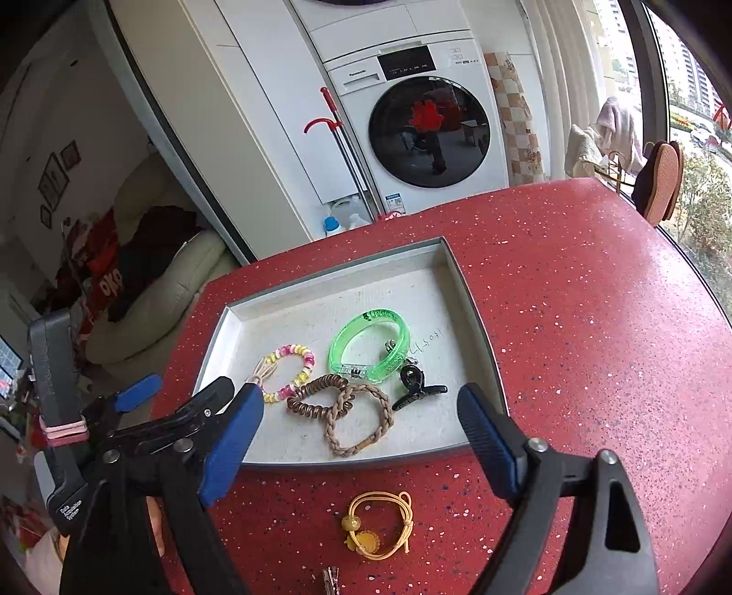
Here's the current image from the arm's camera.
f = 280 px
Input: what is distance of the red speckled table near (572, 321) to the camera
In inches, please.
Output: About 7.8 in.
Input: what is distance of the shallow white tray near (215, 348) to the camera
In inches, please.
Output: About 12.3 in.
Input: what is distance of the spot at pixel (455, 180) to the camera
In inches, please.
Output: About 41.8 in.
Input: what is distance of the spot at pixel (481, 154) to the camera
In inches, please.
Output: About 37.7 in.
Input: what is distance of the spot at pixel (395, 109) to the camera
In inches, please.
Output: About 34.0 in.
